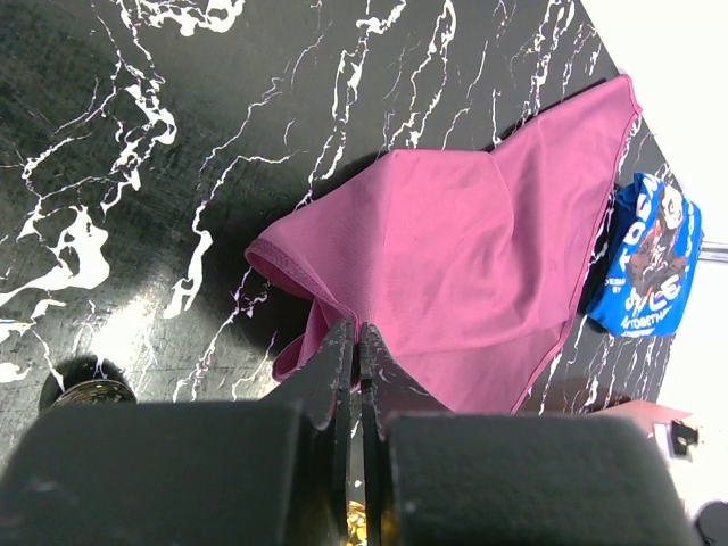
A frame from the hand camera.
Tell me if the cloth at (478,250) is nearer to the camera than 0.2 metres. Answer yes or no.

No.

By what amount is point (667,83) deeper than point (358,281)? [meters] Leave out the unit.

0.266

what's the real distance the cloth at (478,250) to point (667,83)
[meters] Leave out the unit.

0.347

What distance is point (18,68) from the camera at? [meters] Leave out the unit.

0.190

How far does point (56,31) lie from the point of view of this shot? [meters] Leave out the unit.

0.196

